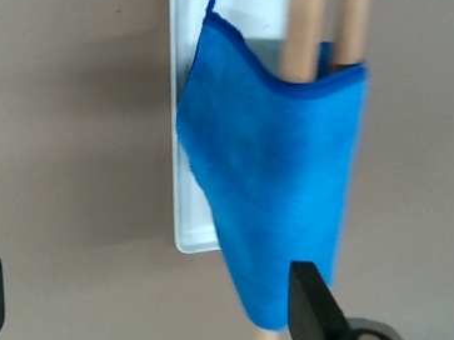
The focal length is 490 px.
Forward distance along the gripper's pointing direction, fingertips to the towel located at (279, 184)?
Roughly 8.1 centimeters
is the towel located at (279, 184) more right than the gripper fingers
Yes
